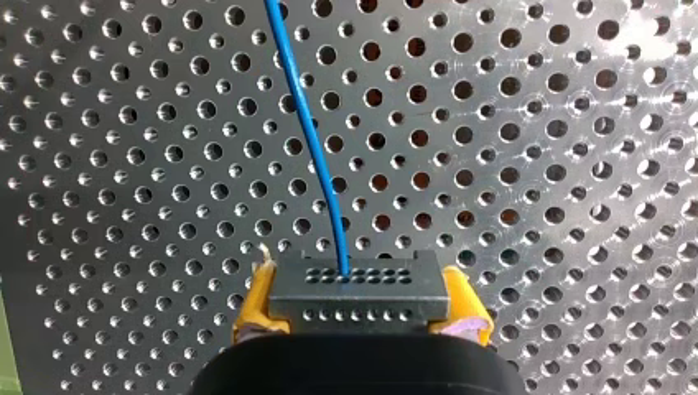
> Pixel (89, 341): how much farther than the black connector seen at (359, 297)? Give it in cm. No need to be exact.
17 centimeters
